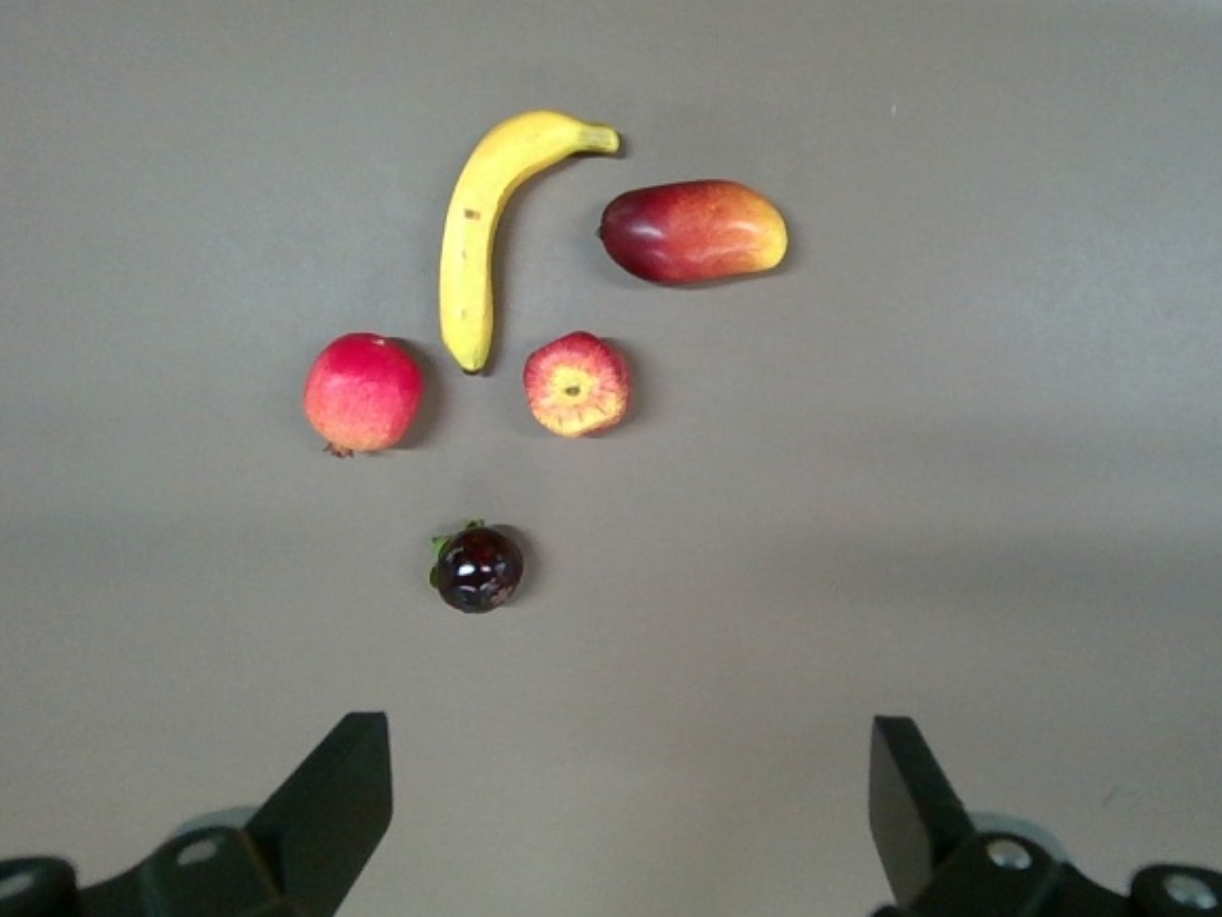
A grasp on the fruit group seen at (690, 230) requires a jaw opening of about 2.5 inches.
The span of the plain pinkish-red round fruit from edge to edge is 2.8 inches.
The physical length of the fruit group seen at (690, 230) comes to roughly 4.6 inches.
